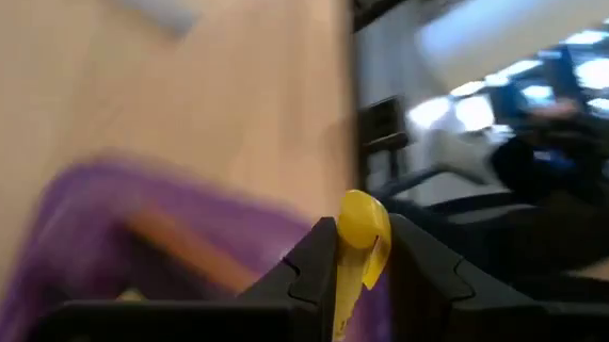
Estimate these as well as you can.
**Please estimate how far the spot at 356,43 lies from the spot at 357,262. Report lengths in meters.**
Approximately 0.401 meters

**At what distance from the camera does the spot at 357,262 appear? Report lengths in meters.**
Approximately 0.090 meters

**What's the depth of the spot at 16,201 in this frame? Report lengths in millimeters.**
Approximately 153 millimeters

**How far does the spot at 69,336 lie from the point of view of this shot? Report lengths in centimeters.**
Approximately 3.7 centimeters

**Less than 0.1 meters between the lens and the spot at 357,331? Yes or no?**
No

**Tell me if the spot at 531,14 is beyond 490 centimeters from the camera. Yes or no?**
No

